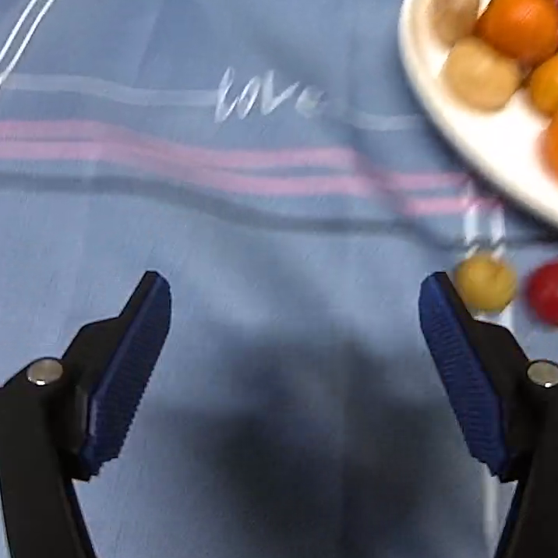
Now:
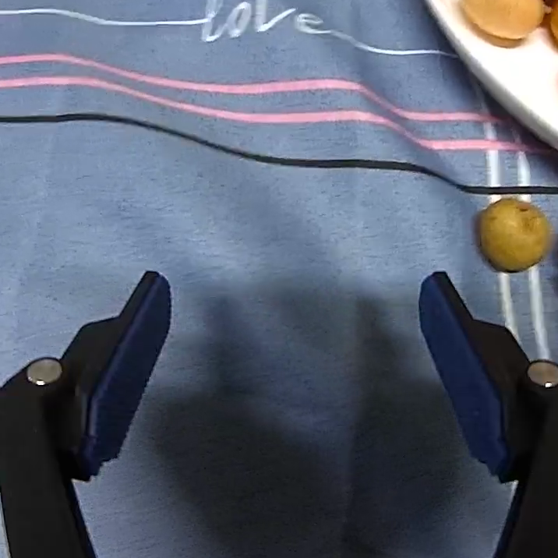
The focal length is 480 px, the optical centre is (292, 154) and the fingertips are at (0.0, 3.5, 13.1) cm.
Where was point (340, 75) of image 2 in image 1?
[338, 144]
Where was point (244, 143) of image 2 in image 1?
[253, 206]
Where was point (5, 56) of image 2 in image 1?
[39, 120]
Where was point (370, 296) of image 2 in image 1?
[361, 339]
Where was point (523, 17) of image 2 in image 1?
[499, 88]
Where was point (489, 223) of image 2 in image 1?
[461, 276]
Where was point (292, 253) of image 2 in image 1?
[293, 306]
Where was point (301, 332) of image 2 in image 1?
[300, 369]
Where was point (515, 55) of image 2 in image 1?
[493, 123]
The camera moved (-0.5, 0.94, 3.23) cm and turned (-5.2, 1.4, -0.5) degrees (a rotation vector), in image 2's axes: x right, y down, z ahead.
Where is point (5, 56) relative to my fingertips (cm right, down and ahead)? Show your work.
Match in image 1: (39, 120)
Lens distortion: too large to triangulate
Depth by eye: about 21.8 cm
Right of the camera: about -15.2 cm
Down from the camera: about -5.2 cm
Offset = (right, down, depth) - fingertips = (-15.2, -5.2, 21.8) - (0.0, 3.5, 13.1) = (-15.2, -8.7, 8.7) cm
Between the fingers? no
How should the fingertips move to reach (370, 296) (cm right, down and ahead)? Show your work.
Match in image 1: (361, 339)
Lens distortion: large, but it mostly cancels out here
Without the rotation = (361, 339) rotated by (5.2, -1.4, 0.5) degrees = (346, 291)
Disparity in x = 346 - 370 = -24 px
Pixels from centre = 346 - 292 = 54 px
Depth = (focal length * move right - pixels from centre * move ahead) / disparity = (480 * (-0.5) - 54 * 3.23) / (-24) = (-240 - 174.42) / (-24) = -414.42 / (-24) = 17.3 cm
Right of the camera: about 2.9 cm
Down from the camera: about 5.3 cm
Offset = (right, down, depth) - fingertips = (2.9, 5.3, 17.3) - (0.0, 3.5, 13.1) = (2.9, 1.8, 4.2) cm
Between the fingers? no
